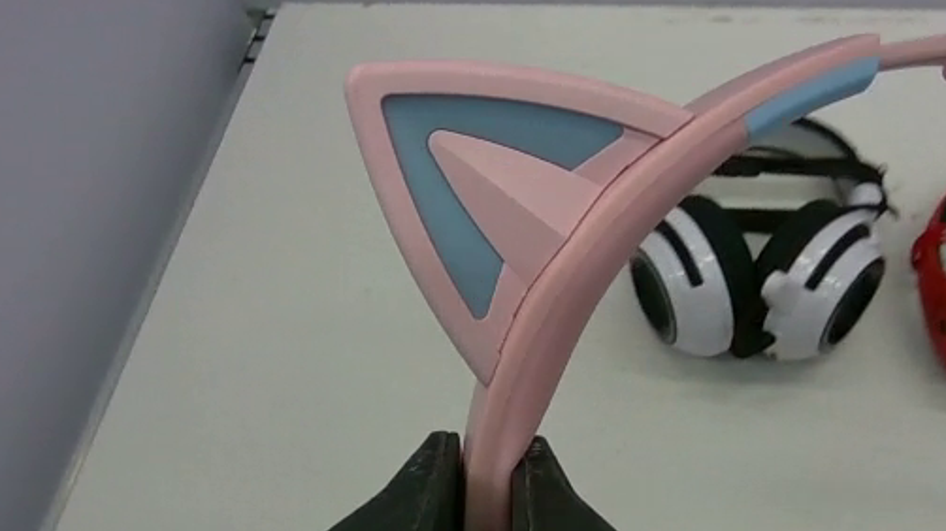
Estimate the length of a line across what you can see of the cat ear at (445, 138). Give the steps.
Actual size: about 4.5 cm
Endpoints: (356, 69), (569, 234)
Size in the image = sqrt((569 - 356)^2 + (234 - 69)^2) = 269 px
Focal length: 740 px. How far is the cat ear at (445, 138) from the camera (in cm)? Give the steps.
Depth = focal length * actual size / size in the image = 740 * 4.5 / 269 = 12.4 cm
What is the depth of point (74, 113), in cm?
53.8
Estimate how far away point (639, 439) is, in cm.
47.2
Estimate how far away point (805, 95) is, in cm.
11.4
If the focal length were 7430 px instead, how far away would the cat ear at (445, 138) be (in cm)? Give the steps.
Depth = focal length * actual size / size in the image = 7430 * 4.5 / 269 = 124.3 cm
